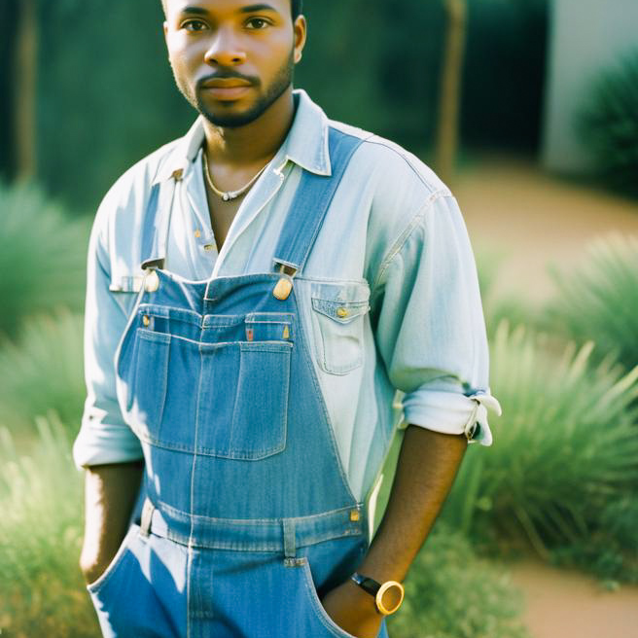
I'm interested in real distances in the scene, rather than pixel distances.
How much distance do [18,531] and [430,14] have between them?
8.29 m

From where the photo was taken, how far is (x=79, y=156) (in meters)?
9.59

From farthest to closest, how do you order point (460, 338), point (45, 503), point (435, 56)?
point (435, 56)
point (45, 503)
point (460, 338)

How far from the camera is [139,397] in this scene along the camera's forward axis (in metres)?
1.83

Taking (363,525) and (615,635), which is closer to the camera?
(363,525)

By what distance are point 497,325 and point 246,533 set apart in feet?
11.6

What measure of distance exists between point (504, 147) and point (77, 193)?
4.85 metres

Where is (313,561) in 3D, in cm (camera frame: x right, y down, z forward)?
(-1, 39, 174)

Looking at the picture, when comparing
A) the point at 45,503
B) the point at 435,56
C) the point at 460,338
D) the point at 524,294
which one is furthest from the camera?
the point at 435,56

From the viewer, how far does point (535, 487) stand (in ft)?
13.3

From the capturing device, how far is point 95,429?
6.70 feet

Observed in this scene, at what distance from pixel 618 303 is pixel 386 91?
655cm

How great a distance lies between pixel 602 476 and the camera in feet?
13.3

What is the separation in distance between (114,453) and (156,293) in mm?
379

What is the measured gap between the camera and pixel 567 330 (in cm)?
503

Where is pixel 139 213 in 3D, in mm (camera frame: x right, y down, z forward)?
(-326, -192, 1933)

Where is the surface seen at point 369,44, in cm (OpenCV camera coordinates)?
(51, -278, 1085)

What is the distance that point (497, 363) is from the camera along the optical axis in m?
4.16

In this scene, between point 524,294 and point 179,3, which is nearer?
point 179,3

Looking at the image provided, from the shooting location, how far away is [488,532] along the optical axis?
4.11 metres

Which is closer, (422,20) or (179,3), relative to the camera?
(179,3)

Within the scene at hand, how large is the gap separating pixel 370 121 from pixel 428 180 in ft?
30.6

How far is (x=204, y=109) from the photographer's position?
177cm
